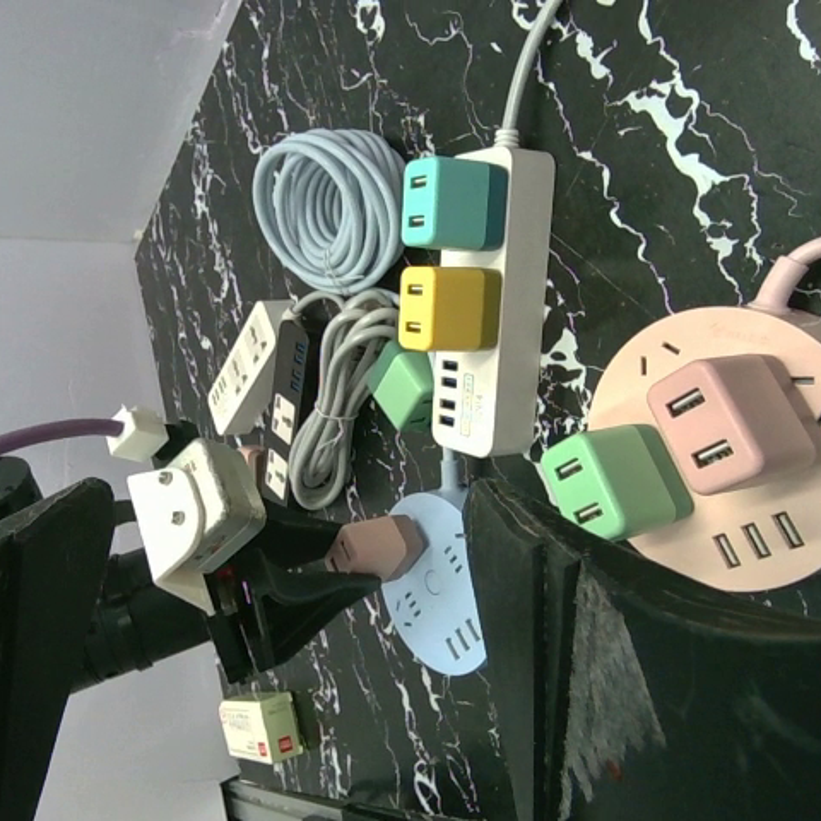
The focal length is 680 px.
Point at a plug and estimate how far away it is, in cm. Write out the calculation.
Location: (614, 479)
Opposite edges: (589, 431), (639, 532)
Apparent size = √((639 - 589)² + (532 - 431)²) = 113 px
Physical size ≈ 4.0 cm
Distance = focal length · physical size / apparent size = 680 · 4.0 / 113 = 24.1 cm
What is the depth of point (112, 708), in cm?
76.3
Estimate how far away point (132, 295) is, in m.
0.958
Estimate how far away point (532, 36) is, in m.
0.334
